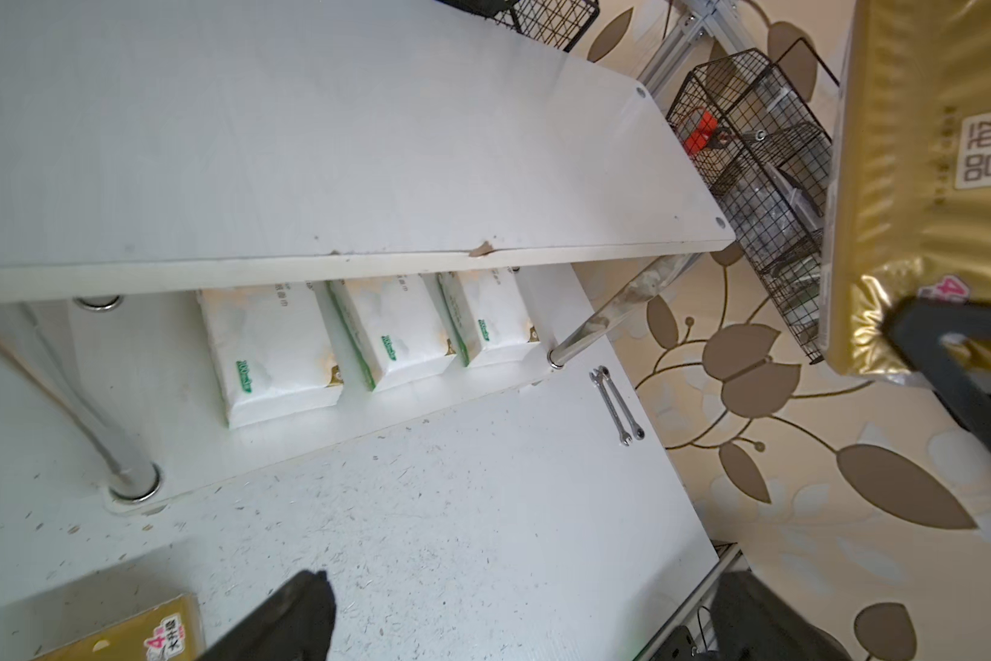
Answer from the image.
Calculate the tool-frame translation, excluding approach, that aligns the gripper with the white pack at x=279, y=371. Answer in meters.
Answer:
left by 0.206 m, down by 0.072 m
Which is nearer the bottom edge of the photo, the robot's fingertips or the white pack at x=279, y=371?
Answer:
the robot's fingertips
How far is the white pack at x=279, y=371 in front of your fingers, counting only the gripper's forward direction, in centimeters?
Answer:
23.7 cm
